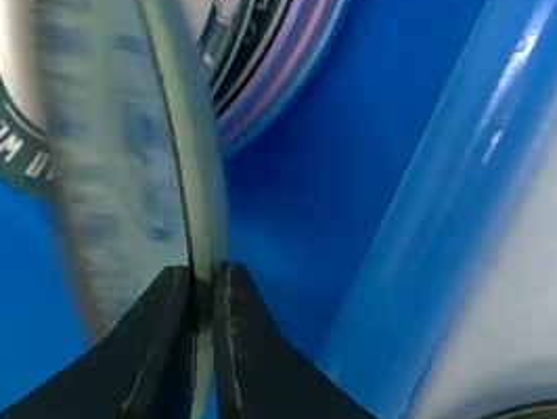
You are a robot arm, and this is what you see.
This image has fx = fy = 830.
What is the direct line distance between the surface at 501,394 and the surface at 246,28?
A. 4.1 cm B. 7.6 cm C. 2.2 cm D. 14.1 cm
D

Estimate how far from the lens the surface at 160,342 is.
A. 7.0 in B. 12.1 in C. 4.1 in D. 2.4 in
C

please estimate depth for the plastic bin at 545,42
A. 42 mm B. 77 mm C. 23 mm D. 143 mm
D

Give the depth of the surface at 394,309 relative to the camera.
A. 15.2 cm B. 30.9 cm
A

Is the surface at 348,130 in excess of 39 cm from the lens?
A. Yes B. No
B

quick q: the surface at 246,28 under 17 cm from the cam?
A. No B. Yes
A

